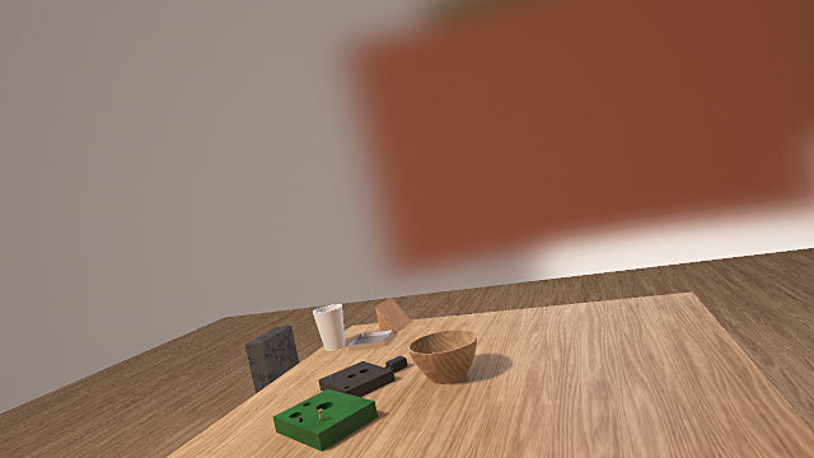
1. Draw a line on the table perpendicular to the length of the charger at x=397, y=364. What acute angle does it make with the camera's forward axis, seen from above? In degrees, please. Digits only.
38
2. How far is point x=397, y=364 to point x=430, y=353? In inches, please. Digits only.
3.3
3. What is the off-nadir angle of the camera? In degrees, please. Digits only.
86
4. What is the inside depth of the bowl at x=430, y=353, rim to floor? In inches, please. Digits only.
2.7
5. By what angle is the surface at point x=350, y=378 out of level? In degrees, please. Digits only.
1
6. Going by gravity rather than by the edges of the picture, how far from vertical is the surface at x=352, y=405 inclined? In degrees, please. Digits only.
89
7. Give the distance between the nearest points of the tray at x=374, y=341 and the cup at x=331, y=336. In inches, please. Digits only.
0.9
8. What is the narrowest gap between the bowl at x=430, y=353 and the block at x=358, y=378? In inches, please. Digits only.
2.2
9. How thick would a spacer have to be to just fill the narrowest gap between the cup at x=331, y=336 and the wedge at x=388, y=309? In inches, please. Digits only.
3.7
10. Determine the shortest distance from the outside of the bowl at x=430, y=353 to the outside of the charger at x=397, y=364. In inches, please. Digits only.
2.6
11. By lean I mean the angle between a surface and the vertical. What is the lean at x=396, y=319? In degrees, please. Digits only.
33
